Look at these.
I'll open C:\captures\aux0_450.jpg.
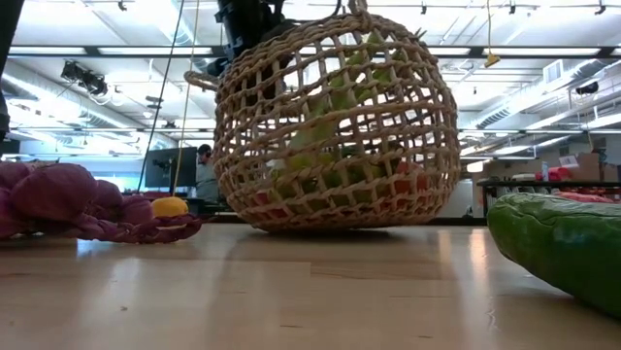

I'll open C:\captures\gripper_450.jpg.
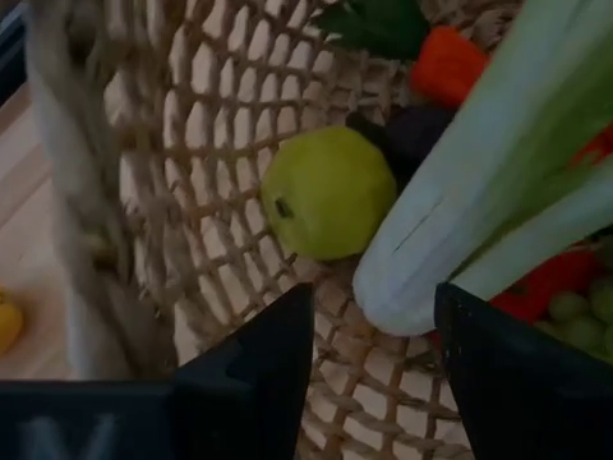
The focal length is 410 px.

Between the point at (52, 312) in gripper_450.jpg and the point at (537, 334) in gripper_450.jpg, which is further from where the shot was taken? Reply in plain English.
Out of the point at (537, 334) in gripper_450.jpg and the point at (52, 312) in gripper_450.jpg, the one further from the camera is the point at (52, 312) in gripper_450.jpg.
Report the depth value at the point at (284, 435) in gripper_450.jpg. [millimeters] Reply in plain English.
The picture puts the point at (284, 435) in gripper_450.jpg at a depth of 74 millimetres.
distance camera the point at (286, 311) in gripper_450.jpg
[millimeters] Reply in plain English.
Seen from the camera, the point at (286, 311) in gripper_450.jpg lies at a depth of 86 millimetres.
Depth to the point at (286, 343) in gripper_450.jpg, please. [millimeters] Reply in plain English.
The point at (286, 343) in gripper_450.jpg has a depth from the camera of 73 millimetres.
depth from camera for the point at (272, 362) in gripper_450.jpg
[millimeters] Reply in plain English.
Along the camera's viewing axis, the point at (272, 362) in gripper_450.jpg is 66 millimetres out.
